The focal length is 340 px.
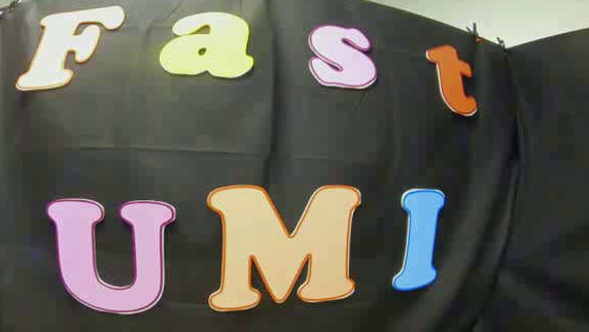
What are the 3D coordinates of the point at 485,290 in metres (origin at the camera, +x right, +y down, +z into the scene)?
(0.610, 0.386, 0.823)

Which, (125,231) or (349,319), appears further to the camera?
(349,319)

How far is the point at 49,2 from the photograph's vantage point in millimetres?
677

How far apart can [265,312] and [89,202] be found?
18.64 inches

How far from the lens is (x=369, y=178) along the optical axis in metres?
0.758

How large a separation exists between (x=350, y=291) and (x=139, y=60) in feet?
2.591

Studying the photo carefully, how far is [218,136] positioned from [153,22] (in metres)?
0.404

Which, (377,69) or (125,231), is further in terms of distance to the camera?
(377,69)

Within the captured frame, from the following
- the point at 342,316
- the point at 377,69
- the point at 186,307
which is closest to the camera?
the point at 186,307

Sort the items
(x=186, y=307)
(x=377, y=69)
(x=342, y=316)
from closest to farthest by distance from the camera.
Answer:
(x=186, y=307), (x=342, y=316), (x=377, y=69)

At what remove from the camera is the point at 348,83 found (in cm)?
79.3

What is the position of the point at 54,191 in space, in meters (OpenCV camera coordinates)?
(-0.524, 0.044, 0.584)

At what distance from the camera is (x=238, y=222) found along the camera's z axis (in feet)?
2.141

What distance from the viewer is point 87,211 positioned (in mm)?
591

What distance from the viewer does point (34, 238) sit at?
0.551 meters

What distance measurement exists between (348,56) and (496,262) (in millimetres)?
789

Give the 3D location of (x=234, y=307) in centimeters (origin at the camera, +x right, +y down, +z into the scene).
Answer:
(-11.9, 33.6, 62.2)

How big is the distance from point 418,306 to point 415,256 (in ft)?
0.534

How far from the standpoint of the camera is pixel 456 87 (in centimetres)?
88.1

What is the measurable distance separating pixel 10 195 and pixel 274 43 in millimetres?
765

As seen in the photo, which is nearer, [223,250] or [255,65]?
[223,250]

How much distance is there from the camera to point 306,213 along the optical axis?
698 mm

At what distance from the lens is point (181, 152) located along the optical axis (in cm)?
66.3
